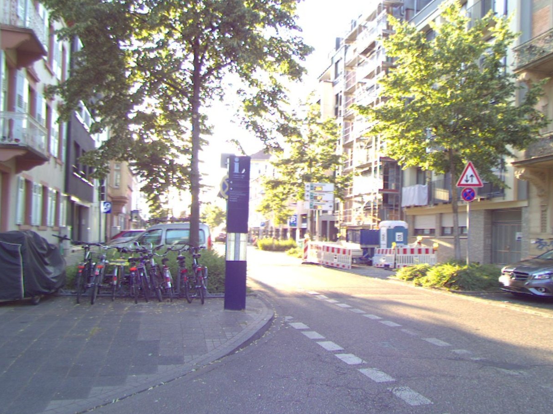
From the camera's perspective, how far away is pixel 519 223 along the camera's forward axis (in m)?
19.4

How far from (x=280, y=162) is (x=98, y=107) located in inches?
740

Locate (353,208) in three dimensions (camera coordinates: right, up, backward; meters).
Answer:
(5.98, -0.10, -34.64)

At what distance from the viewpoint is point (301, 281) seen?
13.6 metres

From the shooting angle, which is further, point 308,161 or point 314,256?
point 308,161

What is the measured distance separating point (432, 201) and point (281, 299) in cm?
1775

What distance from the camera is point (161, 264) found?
9786 mm

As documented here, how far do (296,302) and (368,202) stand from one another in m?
23.4

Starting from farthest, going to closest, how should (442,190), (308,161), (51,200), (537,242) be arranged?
(308,161), (442,190), (51,200), (537,242)

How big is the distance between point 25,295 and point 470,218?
66.4ft

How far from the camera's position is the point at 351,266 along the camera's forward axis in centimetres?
2024

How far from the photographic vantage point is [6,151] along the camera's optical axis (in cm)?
1382

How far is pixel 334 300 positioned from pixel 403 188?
19.2 metres

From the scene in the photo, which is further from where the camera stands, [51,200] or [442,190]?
[442,190]

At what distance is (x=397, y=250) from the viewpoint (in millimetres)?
20920

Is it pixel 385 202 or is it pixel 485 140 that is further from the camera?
pixel 385 202

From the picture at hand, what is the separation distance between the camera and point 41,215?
20.0 meters

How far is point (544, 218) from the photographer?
18195mm

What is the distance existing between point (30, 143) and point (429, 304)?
502 inches

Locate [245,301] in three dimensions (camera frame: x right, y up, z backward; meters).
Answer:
(-0.64, -1.93, -9.57)

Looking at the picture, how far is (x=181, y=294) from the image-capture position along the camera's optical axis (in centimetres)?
970

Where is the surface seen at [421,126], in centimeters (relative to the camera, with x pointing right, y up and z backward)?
(449, 238, -1385)

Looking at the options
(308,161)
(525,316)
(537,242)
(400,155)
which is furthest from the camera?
(308,161)
